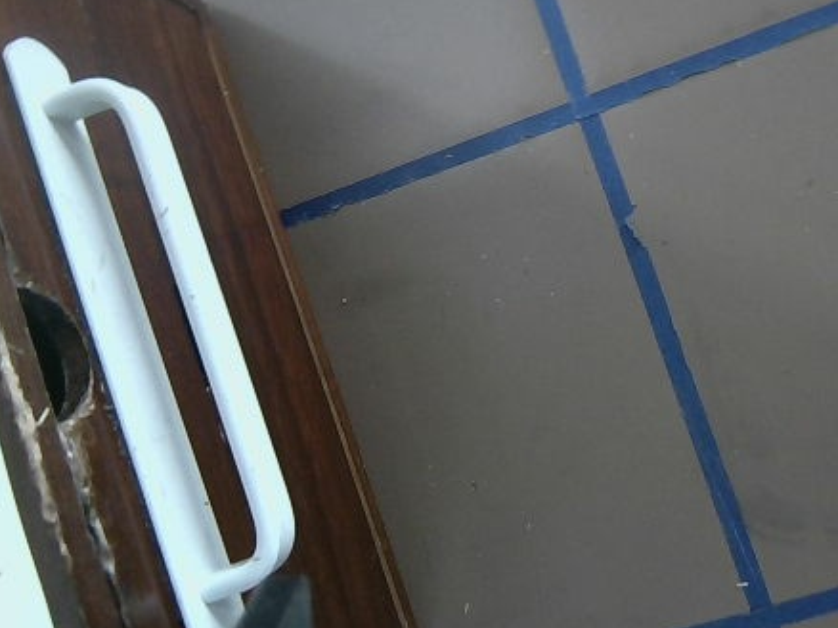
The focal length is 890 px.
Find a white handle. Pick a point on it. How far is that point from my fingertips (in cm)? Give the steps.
Where the fingertips would meet: at (575, 589), depth: about 16.0 cm
White handle: at (209, 583), depth: about 26.6 cm
Forward = object depth - fingertip depth = 26.6 - 16.0 = 10.6 cm
Right of the fingertips: about -10.2 cm
Down from the fingertips: about 3.6 cm
Total distance = sqrt(forward^2 + right^2 + down^2) = sqrt(10.6^2 + (-10.2)^2 + 3.6^2) = 15.1 cm
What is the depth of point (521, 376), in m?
0.41
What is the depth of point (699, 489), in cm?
39.9
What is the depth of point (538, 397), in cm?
41.3
